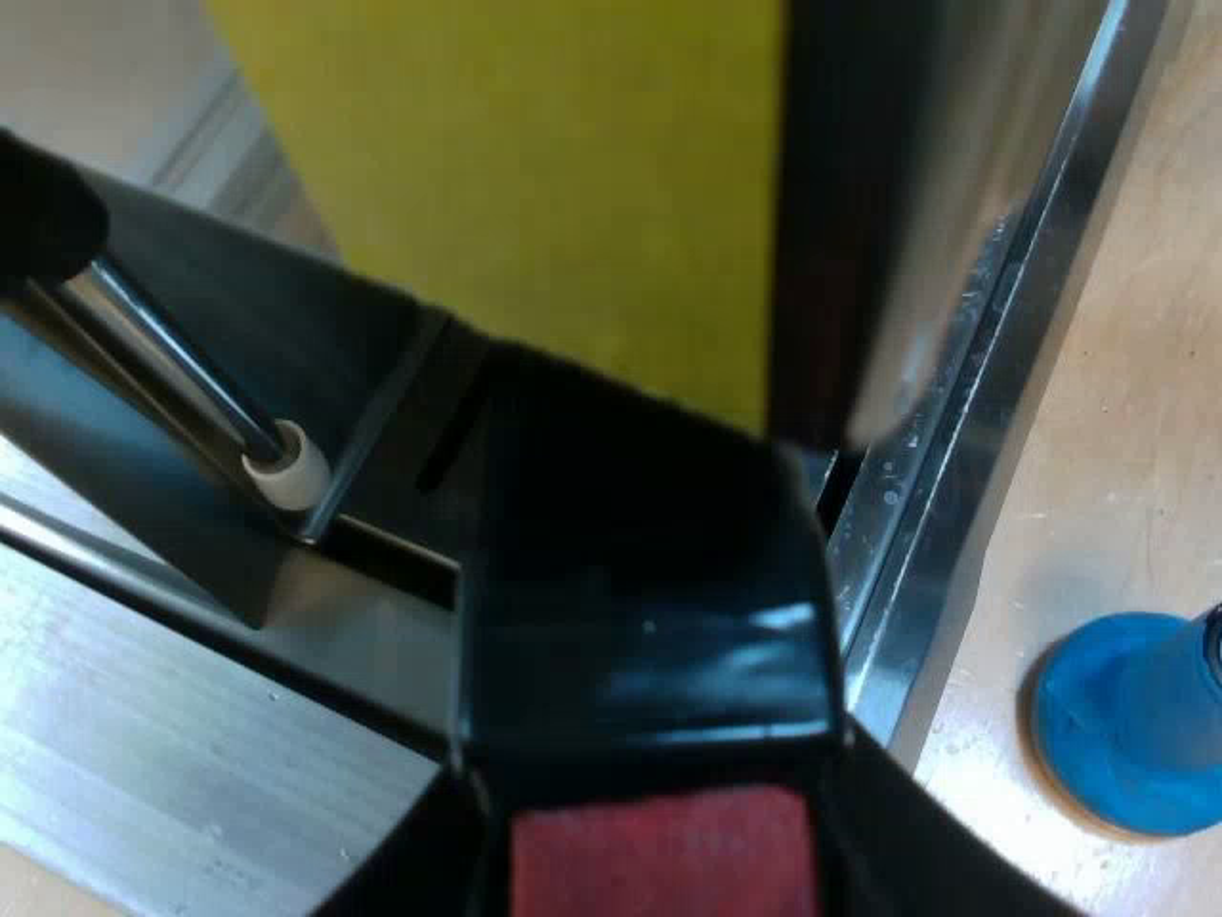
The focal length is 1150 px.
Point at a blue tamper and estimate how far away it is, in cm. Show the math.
Pixel: (1137, 715)
Endpoints: (1119, 614), (1119, 831)
Size in the image = 831 - 614 = 217 px
Actual size: about 5.0 cm
Distance = focal length * actual size / size in the image = 1150 * 5.0 / 217 = 26.5 cm
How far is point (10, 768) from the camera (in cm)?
24.0
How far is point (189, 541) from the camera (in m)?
0.22
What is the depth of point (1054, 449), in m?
0.31
